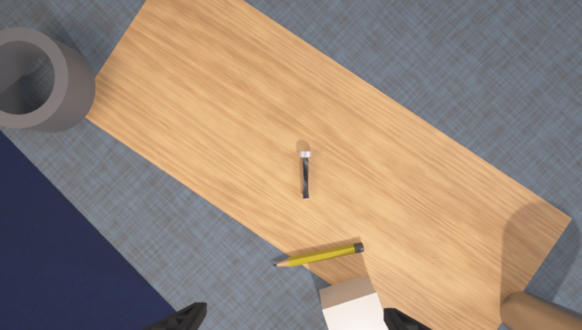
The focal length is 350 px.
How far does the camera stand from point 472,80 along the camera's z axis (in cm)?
39.4

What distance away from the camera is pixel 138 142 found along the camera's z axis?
402 mm

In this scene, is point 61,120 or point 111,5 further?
point 111,5

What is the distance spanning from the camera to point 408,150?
395 mm

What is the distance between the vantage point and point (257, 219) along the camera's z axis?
399mm

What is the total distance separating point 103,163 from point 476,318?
46.0cm

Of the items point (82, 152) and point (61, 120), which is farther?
point (82, 152)

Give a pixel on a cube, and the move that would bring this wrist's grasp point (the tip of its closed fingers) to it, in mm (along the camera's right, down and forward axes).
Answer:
(352,306), offset (58, 76, 193)

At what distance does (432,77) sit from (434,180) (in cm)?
11.7

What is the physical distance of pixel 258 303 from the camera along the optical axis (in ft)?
1.31

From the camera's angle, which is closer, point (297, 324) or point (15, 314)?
point (297, 324)

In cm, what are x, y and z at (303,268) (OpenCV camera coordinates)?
(1.4, 11.8, 39.8)

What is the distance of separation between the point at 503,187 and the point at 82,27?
20.27 inches

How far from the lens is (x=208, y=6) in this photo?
40.1cm

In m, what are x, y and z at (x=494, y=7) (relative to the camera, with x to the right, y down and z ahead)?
(0.230, -0.178, 0.394)

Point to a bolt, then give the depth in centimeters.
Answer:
[305, 172], 38.6 centimeters

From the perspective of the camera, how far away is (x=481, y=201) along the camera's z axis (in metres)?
0.39

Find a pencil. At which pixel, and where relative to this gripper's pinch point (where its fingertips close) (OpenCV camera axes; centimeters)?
[322,255], offset (3.3, 3.8, 24.0)

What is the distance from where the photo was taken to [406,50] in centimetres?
39.6

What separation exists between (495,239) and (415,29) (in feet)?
0.83
